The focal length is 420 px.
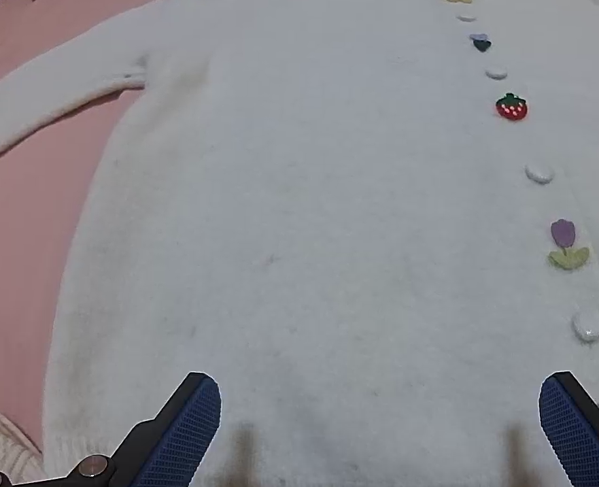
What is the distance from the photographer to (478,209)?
188 millimetres

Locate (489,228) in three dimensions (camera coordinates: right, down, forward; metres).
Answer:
(0.088, -0.007, 0.181)

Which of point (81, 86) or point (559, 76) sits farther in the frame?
point (81, 86)

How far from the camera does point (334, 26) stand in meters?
0.295

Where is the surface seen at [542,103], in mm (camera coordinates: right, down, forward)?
(151, -93, 225)

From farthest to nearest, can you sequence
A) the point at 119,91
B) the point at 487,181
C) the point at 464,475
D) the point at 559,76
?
the point at 119,91 → the point at 559,76 → the point at 487,181 → the point at 464,475

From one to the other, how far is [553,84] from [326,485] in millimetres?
279

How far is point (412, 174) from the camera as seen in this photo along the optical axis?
0.206m

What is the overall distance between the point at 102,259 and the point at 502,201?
20.1 centimetres

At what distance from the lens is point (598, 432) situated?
2.64 inches

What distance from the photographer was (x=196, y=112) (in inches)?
9.99

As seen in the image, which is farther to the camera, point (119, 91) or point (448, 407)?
point (119, 91)

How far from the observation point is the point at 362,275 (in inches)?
7.06

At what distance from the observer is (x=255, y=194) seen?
0.694ft

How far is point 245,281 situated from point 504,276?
0.115m

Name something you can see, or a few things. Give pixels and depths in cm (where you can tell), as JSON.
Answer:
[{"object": "red strawberry", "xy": [512, 106], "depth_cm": 22.1}, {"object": "pink bed", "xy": [5, 288]}, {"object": "white cardigan", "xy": [353, 234], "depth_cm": 19.1}, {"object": "purple tulip", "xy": [563, 241], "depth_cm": 16.8}]

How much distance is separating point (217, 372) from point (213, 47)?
0.779ft

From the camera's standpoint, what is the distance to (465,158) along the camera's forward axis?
0.207 m
